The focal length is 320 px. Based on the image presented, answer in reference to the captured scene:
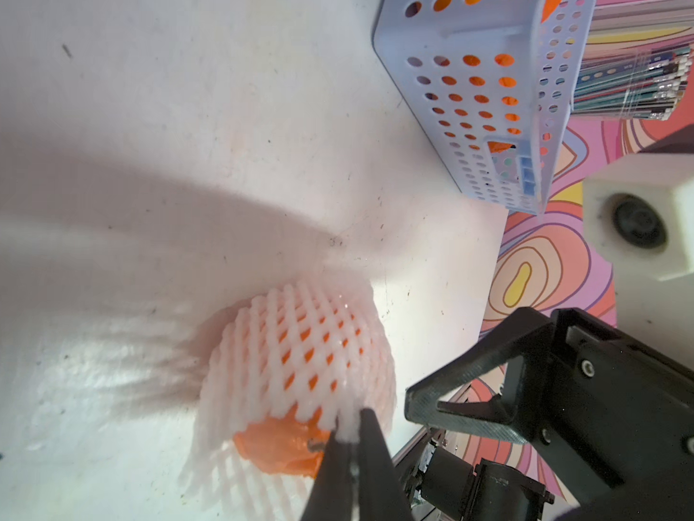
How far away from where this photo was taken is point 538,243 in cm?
65.0

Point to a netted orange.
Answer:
[281,447]

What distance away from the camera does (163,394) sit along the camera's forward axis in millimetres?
117

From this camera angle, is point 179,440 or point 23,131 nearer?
point 23,131

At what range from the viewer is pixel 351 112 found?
16.4 centimetres

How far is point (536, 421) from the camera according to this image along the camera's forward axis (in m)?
0.176

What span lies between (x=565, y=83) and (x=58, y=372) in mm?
444

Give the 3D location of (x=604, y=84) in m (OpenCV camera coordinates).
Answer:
(0.345, -0.221, 0.412)

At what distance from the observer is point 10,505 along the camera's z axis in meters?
0.089

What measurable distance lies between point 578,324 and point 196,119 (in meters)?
0.196

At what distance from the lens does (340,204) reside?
173 mm

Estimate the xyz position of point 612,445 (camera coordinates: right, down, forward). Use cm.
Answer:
(11.7, 7.6, 14.2)

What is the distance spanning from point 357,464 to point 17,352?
0.087 meters

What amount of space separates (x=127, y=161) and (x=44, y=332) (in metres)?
0.047

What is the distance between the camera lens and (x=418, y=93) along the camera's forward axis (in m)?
0.189

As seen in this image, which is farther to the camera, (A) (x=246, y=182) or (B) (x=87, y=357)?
(A) (x=246, y=182)

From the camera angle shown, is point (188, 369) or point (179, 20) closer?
point (179, 20)

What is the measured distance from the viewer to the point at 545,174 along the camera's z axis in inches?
12.64
